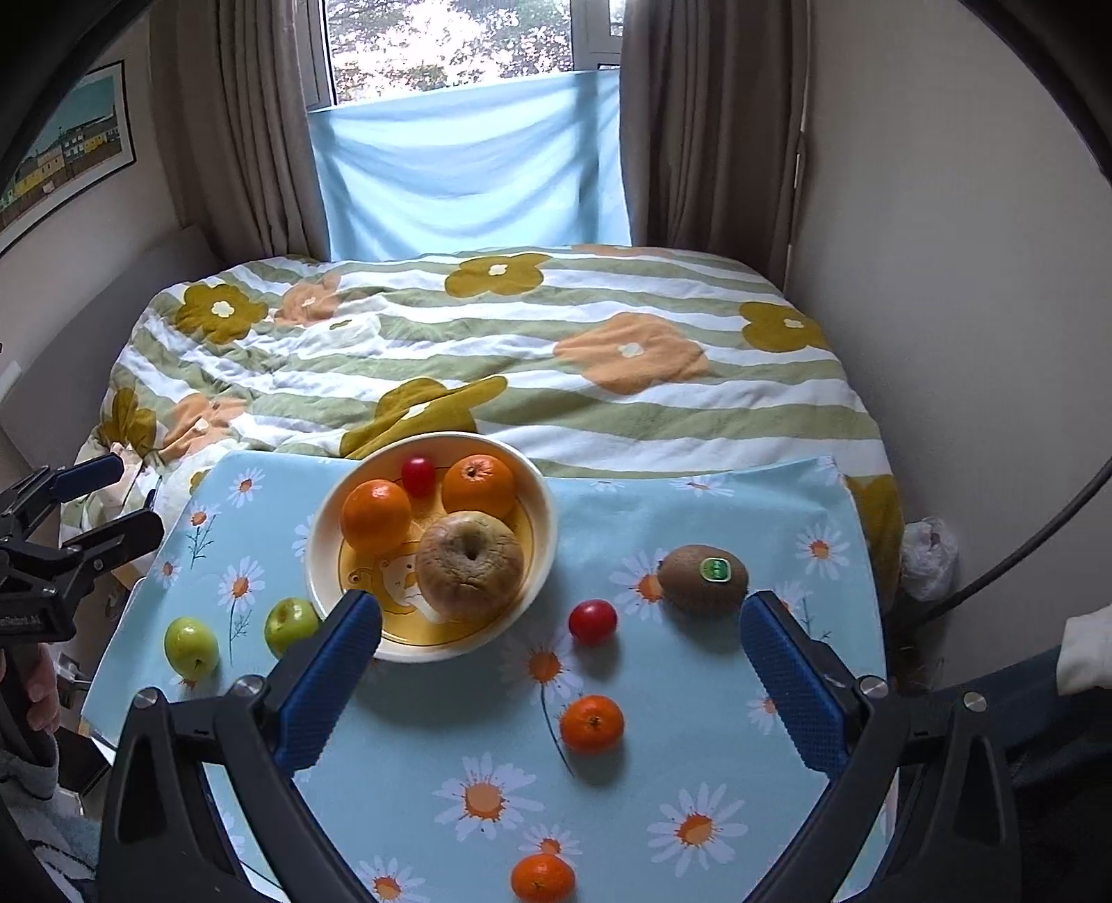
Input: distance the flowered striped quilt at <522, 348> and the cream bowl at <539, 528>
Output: 580mm
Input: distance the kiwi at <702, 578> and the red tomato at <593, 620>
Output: 78mm
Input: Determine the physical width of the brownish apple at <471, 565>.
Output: 69mm
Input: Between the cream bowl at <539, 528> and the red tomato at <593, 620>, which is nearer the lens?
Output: the red tomato
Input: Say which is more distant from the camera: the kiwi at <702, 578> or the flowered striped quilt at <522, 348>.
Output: the flowered striped quilt
